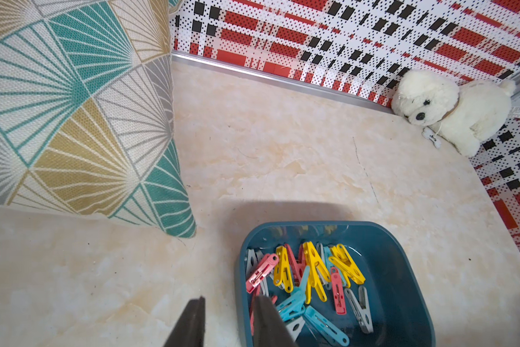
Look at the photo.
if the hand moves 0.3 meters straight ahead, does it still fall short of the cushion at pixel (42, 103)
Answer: Nope
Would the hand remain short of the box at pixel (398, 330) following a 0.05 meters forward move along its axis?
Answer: Yep
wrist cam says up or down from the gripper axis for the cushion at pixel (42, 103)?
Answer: up
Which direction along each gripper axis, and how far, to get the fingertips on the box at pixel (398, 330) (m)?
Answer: 0.235 right, then 0.226 down, then 0.129 forward
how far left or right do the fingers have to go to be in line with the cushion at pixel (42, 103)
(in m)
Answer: 0.142 left
